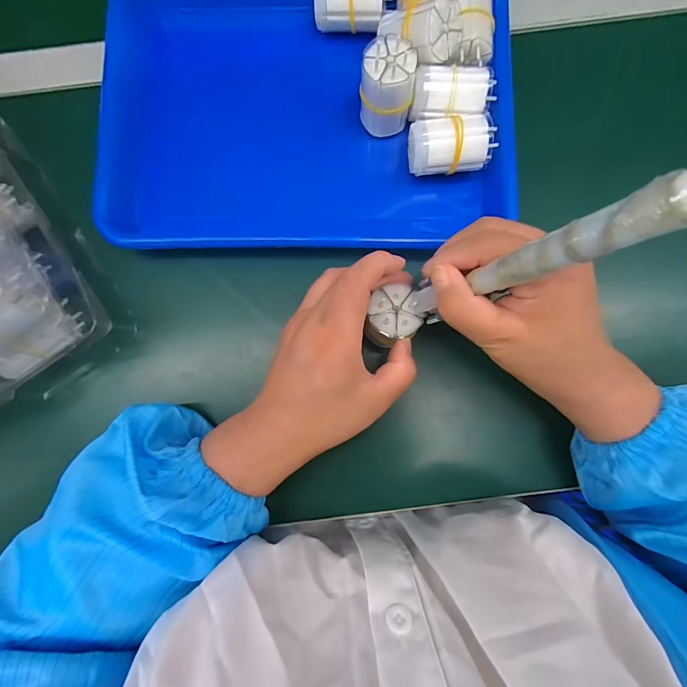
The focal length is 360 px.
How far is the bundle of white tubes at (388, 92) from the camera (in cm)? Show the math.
Opposite edges: (392, 34), (381, 138)
Real size ≈ 8.1 cm
Size in pixels = √((392 − 381)² + (138 − 34)²) = 105 px
Distance = focal length × real size ÷ size in pixels = 360 × 8.1 ÷ 105 = 27.8 cm
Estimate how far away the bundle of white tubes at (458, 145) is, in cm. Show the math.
Opposite edges: (407, 152), (497, 143)
Real size ≈ 7.3 cm
Size in pixels = √((497 − 407)² + (152 − 143)²) = 90 px
Distance = focal length × real size ÷ size in pixels = 360 × 7.3 ÷ 90 = 29.2 cm
